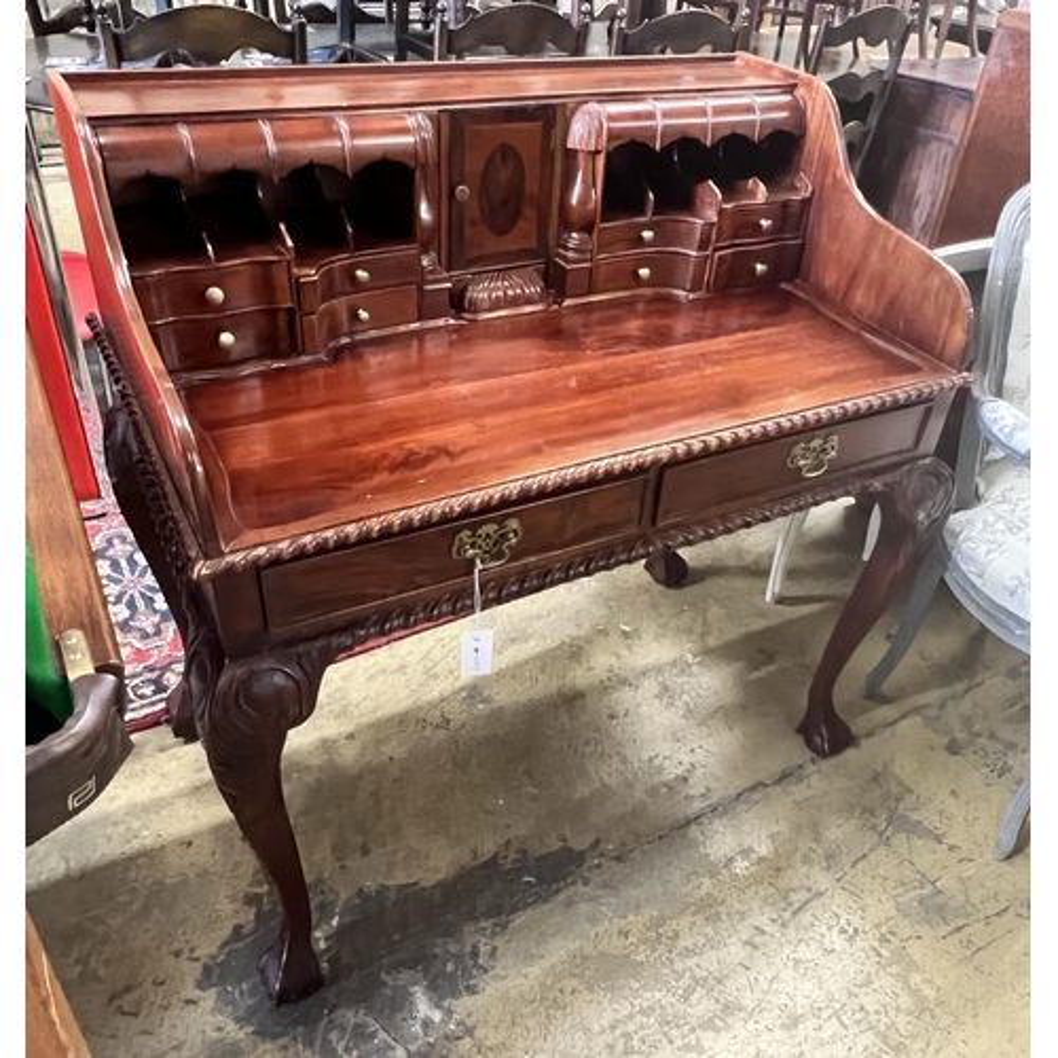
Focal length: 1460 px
[INFO] depth order the white upholstered chair vs the mahogany desk - farther: the white upholstered chair
[INFO] the spot at x=635, y=748 distance from viewpoint: 2.3 metres
[INFO] depth reading for the spot at x=513, y=773: 2.2 metres
[INFO] the spot at x=206, y=866 camera distance: 2.1 metres
